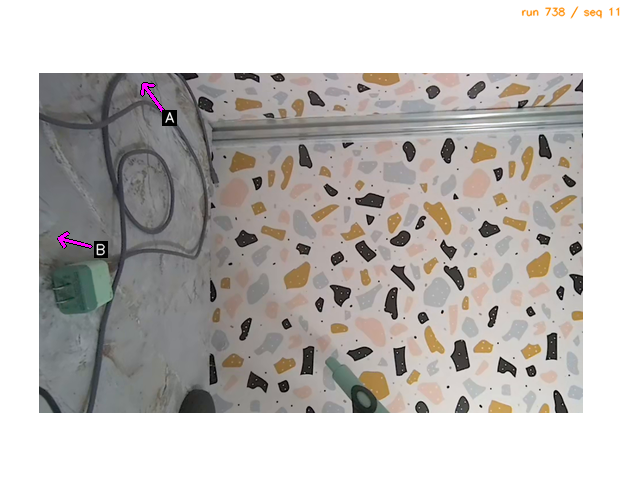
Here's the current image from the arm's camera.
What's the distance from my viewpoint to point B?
41.2 cm
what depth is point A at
57.0 cm
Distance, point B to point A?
24.8 cm
